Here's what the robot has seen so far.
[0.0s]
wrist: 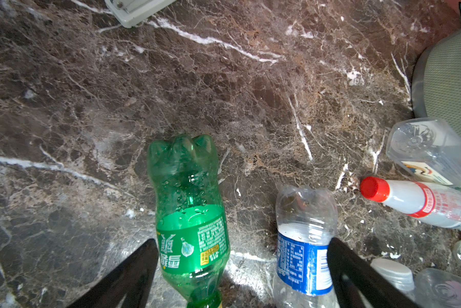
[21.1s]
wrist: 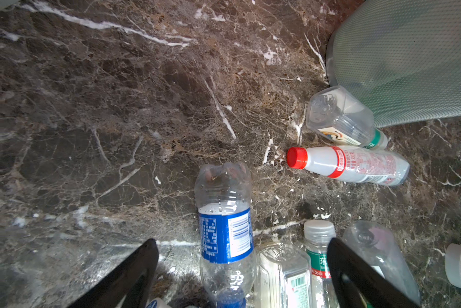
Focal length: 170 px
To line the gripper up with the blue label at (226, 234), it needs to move 1.2 cm left.
